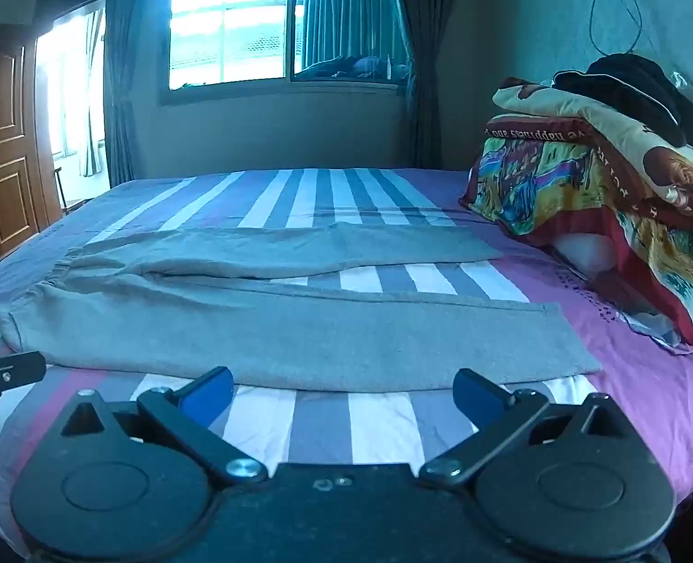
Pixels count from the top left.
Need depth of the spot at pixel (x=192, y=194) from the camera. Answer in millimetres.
About 966 millimetres
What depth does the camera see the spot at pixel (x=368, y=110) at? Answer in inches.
About 70.6 inches
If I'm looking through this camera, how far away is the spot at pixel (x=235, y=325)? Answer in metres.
About 0.364 metres
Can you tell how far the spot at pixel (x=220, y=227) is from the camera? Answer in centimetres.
About 66.0 centimetres
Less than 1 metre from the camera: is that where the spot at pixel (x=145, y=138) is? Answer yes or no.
No
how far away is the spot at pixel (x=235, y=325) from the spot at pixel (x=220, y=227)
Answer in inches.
About 14.3 inches
